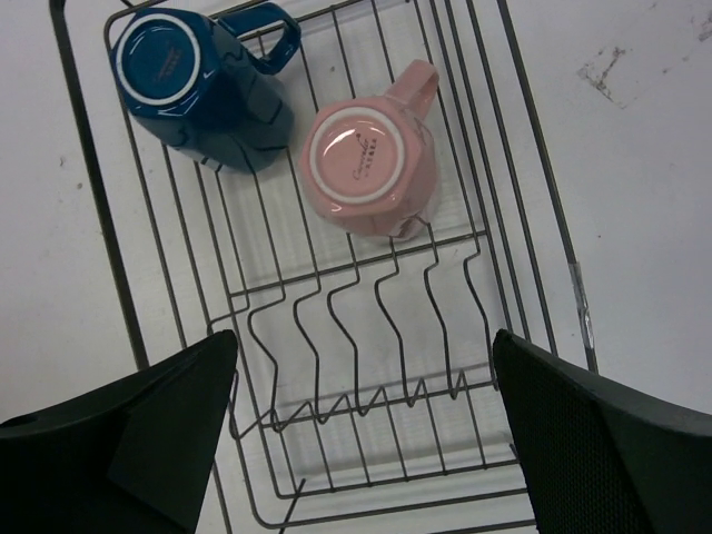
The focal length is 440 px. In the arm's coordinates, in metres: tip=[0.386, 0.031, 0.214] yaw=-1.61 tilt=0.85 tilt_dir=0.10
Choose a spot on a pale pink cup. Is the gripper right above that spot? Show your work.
Pale pink cup: pixel (367, 167)
Going straight down, the gripper lands at: (404, 286)
Gap right in the image ~ -0.008 m
Gap up in the image ~ 0.067 m
Image right, in the arm's axes = (cos(yaw), sin(yaw)) = (cos(-1.61), sin(-1.61)) = (-0.039, -0.999)
Image up, in the arm's axes = (-sin(yaw), cos(yaw)) = (0.999, -0.039)
Move = gap right * image right + gap up * image up = -0.008 * (-0.039, -0.999) + 0.067 * (0.999, -0.039) = (0.067, 0.005) m
New position = tip + move = (0.386, 0.031) + (0.067, 0.005) = (0.453, 0.036) m
Length of the move = sqrt(0.067**2 + 0.005**2) = 0.067 m
Lined up (within 0.02 m)? 0.067 >= 0.02, so no
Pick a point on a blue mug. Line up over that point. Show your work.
Blue mug: pixel (199, 89)
Going straight down, the gripper lands at: (404, 286)
Gap right in the image ~ -0.096 m
Gap up in the image ~ 0.111 m
Image right, in the arm's axes = (cos(yaw), sin(yaw)) = (cos(-1.61), sin(-1.61)) = (-0.039, -0.999)
Image up, in the arm's axes = (-sin(yaw), cos(yaw)) = (0.999, -0.039)
Move = gap right * image right + gap up * image up = -0.096 * (-0.039, -0.999) + 0.111 * (0.999, -0.039) = (0.115, 0.092) m
New position = tip + move = (0.386, 0.031) + (0.115, 0.092) = (0.501, 0.123) m
Length of the move = sqrt(0.115**2 + 0.092**2) = 0.147 m
Lined up before the move (within 0.02 m)? 0.147 >= 0.02, so no
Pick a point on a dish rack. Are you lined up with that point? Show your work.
Dish rack: pixel (523, 145)
Going straight down, the gripper lands at: (404, 286)
Gap right in the image ~ 0.091 m
Gap up in the image ~ 0.109 m
Image right, in the arm's axes = (cos(yaw), sin(yaw)) = (cos(-1.61), sin(-1.61)) = (-0.039, -0.999)
Image up, in the arm's axes = (-sin(yaw), cos(yaw)) = (0.999, -0.039)
Move = gap right * image right + gap up * image up = 0.091 * (-0.039, -0.999) + 0.109 * (0.999, -0.039) = (0.105, -0.095) m
New position = tip + move = (0.386, 0.031) + (0.105, -0.095) = (0.491, -0.064) m
Length of the move = sqrt(0.105**2 + (-0.095)**2) = 0.142 m
Lined up (within 0.02 m)? 0.142 >= 0.02, so no
